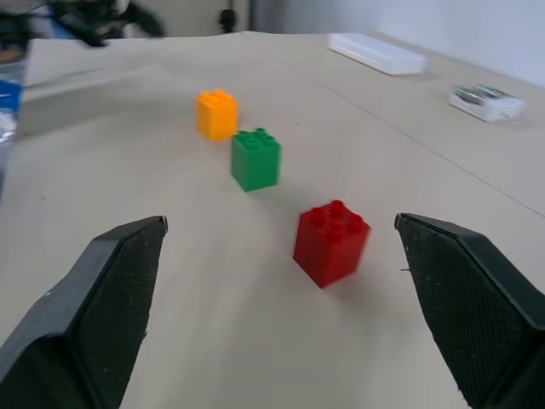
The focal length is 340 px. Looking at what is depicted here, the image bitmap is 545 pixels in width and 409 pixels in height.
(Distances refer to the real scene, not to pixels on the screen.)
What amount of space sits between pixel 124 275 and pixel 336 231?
130 millimetres

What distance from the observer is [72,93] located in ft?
1.338

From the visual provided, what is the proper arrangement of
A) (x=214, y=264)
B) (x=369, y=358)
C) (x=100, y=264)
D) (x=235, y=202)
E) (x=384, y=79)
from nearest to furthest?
(x=100, y=264) → (x=369, y=358) → (x=214, y=264) → (x=235, y=202) → (x=384, y=79)

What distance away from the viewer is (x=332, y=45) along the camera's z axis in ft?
2.225

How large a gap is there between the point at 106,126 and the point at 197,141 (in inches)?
3.94

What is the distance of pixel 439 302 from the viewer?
0.080 meters

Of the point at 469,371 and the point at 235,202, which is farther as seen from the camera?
the point at 235,202

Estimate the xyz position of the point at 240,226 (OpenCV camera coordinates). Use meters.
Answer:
(-0.019, 0.017, 0.241)

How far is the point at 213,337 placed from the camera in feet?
0.559

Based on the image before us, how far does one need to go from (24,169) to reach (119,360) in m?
0.278

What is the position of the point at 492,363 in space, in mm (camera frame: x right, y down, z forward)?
(42, 30, 63)

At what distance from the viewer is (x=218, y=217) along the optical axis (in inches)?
9.73

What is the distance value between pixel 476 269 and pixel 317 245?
12.7 centimetres

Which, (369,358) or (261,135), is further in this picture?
(261,135)

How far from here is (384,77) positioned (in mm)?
561

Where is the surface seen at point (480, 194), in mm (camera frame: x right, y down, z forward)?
(187, -7, 293)

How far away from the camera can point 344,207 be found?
7.96 inches

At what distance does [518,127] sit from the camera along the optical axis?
1.395 ft

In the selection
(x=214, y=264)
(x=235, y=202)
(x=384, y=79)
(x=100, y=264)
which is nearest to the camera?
(x=100, y=264)

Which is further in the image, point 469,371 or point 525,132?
point 525,132

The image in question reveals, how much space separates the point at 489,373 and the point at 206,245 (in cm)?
17.9

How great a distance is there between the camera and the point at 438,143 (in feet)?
1.217

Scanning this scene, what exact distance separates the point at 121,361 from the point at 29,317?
0.070ft
